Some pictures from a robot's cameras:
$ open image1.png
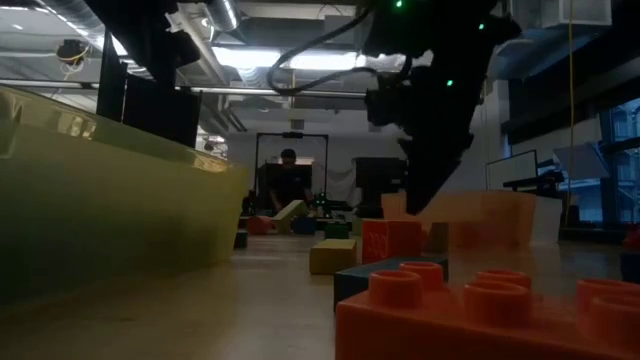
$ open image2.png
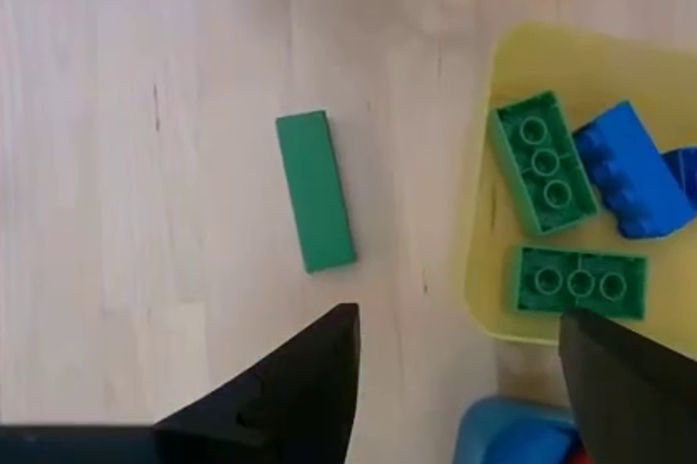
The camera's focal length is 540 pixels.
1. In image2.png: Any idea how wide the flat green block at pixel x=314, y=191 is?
2.5 cm
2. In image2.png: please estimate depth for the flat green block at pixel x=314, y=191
25.2 cm
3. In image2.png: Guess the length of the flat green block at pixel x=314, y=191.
7.4 cm
